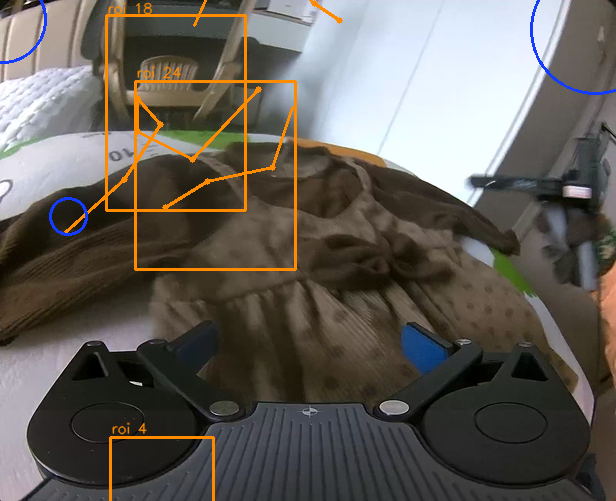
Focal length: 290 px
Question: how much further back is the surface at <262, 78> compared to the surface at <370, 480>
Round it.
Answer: That's about 162 cm.

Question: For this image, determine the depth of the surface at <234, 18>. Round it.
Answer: I'd say 66 cm.

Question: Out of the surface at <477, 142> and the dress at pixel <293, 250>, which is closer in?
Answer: The dress at pixel <293, 250>, it seems.

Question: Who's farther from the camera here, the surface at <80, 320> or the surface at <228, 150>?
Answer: Farther: the surface at <228, 150>

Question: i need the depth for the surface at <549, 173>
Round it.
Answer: Around 76 cm.

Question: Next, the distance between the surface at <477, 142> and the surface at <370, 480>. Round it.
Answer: approx 79 cm

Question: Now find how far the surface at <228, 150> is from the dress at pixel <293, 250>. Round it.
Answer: Best guess: 14 cm.

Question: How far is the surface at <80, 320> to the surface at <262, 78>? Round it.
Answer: It comes to 196 cm.

